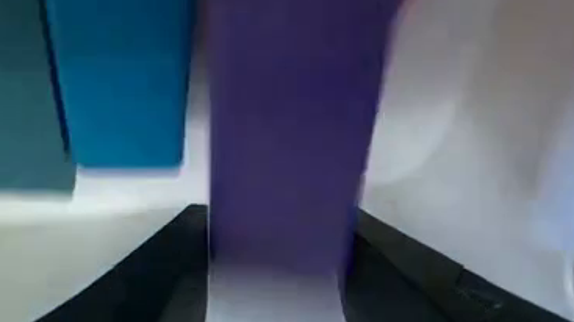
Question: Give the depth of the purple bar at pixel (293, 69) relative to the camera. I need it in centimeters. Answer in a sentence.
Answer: In this image, the depth of the purple bar at pixel (293, 69) is roughly 7.6 cm.

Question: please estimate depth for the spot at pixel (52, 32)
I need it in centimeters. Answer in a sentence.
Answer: From where the picture was taken, the spot at pixel (52, 32) is about 7.7 cm away.

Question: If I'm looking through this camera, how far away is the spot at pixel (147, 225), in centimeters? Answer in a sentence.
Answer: The spot at pixel (147, 225) lies at roughly 14.5 cm from the camera.

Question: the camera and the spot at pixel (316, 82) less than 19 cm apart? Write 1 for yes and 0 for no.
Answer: 1

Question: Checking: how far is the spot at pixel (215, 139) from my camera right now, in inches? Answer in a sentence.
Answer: The range from the camera to the spot at pixel (215, 139) is 3.2 in.

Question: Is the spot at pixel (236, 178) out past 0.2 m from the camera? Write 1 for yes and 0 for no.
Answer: 0

